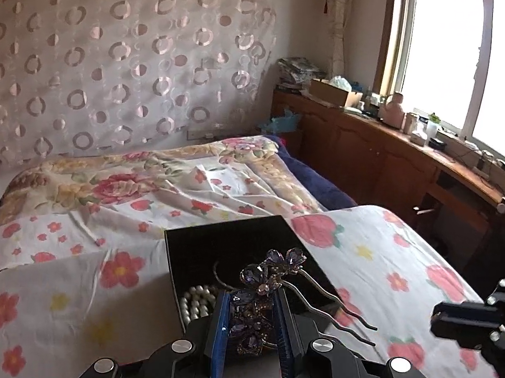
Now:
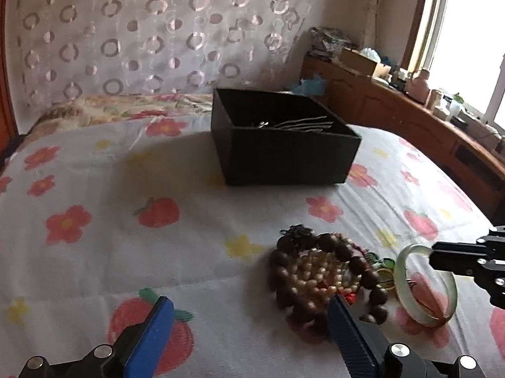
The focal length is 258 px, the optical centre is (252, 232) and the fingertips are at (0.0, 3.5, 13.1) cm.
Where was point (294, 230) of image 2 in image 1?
out of view
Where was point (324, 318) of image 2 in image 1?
out of view
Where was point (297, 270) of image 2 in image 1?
out of view
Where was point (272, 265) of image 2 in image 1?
out of view
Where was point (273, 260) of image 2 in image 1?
out of view
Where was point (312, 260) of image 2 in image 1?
out of view
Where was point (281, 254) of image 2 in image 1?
out of view
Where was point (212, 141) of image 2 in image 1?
[171, 293]
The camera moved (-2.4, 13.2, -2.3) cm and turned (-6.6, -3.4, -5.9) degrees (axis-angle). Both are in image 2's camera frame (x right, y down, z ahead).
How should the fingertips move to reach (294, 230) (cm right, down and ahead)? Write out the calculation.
Match in image 1: out of view, so can't triangulate
Depth by eye ≈ 17.3 cm
Right of the camera = (x − centre x) × depth / focal length = (294 − 252) × 17.3 / 258 = 2.8 cm
Down from the camera = (y − centre y) × depth / focal length = (230 − 232) × 17.3 / 258 = -0.1 cm
Offset = (right, down, depth) − fingertips = (2.8, -0.1, 17.3) − (0.0, 3.5, 13.1) = (2.8, -3.6, 4.2) cm
If I closed now, would that point be between the fingertips? no
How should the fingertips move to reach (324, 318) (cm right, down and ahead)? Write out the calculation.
Match in image 1: out of view, so can't triangulate
Depth by eye ≈ 14.0 cm
Right of the camera ≈ 4.2 cm
Down from the camera ≈ 5.0 cm
Offset = (right, down, depth) − fingertips = (4.2, 5.0, 14.0) − (0.0, 3.5, 13.1) = (4.2, 1.5, 0.9) cm
If I closed now, would that point be between the fingertips? maybe
